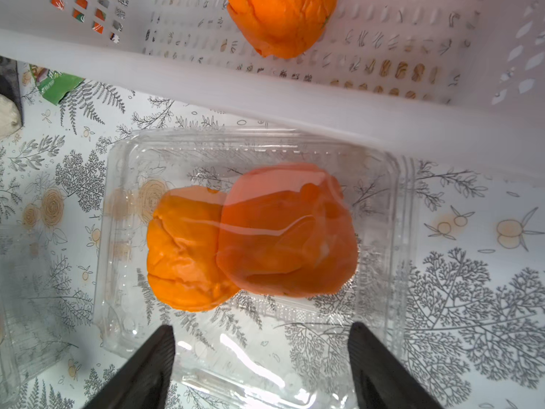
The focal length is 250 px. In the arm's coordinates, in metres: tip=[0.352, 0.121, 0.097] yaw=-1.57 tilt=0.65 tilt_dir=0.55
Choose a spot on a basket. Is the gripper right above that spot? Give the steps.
Basket: at (246, 90)
Spot straight below the gripper: (303, 284)
Error right in the image ≈ 0.002 m
Error up in the image ≈ 0.083 m
Image right, in the arm's axes = (cos(yaw), sin(yaw)) = (cos(-1.57), sin(-1.57)) = (0.001, -1.000)
Image up, in the arm's axes = (-sin(yaw), cos(yaw)) = (1.000, 0.001)
Move = error right × image right + error up × image up = 0.002 × (0.001, -1.000) + 0.083 × (1.000, 0.001) = (0.083, -0.002) m
New position = tip + move = (0.352, 0.121) + (0.083, -0.002) = (0.435, 0.119) m
Length of the move = √(0.083² + (-0.002)²) = 0.083 m
Lined up (within 0.02 m)? 0.083 ≥ 0.02, so no
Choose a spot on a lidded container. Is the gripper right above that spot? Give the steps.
Lidded container: at (379, 204)
Spot straight below the gripper: (303, 284)
Error right in the image ≈ 0.050 m
Error up in the image ≈ 0.053 m
Image right, in the arm's axes = (cos(yaw), sin(yaw)) = (cos(-1.57), sin(-1.57)) = (0.001, -1.000)
Image up, in the arm's axes = (-sin(yaw), cos(yaw)) = (1.000, 0.001)
Move = error right × image right + error up × image up = 0.050 × (0.001, -1.000) + 0.053 × (1.000, 0.001) = (0.053, -0.050) m
New position = tip + move = (0.352, 0.121) + (0.053, -0.050) = (0.405, 0.071) m
Length of the move = √(0.053² + (-0.050)²) = 0.073 m
Lined up (within 0.02 m)? 0.073 ≥ 0.02, so no
